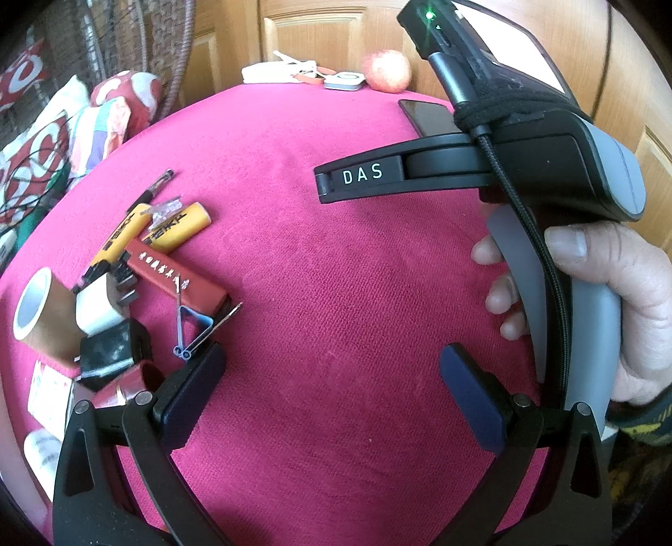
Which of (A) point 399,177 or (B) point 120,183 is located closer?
(A) point 399,177

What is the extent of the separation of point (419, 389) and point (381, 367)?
0.02m

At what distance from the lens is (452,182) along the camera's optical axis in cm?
8.0

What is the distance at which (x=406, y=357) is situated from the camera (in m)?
0.12

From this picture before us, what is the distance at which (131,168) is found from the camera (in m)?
0.23

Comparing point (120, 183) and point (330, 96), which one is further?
point (330, 96)

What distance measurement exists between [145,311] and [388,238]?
15.8 cm

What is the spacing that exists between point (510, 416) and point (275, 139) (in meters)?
0.29

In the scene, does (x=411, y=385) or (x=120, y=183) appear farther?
(x=120, y=183)

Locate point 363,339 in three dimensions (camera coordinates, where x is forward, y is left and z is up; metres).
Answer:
(0.121, -0.015, -0.031)

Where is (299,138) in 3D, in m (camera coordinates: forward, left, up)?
(0.241, 0.033, 0.141)

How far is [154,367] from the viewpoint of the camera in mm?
94

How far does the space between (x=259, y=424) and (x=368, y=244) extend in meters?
0.12

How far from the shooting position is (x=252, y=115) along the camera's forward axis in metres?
0.29

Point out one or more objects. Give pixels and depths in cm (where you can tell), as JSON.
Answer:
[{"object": "blue binder clip", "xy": [198, 328]}, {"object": "pink table", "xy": [319, 269], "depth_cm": 14.5}, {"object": "black pen", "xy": [156, 189], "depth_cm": 18.7}, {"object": "red box", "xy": [195, 288], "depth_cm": 12.0}, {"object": "tape roll", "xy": [38, 311]}]

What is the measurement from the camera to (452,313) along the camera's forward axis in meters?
0.13

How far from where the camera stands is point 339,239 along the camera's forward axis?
0.520 ft

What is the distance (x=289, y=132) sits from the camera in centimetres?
25.0
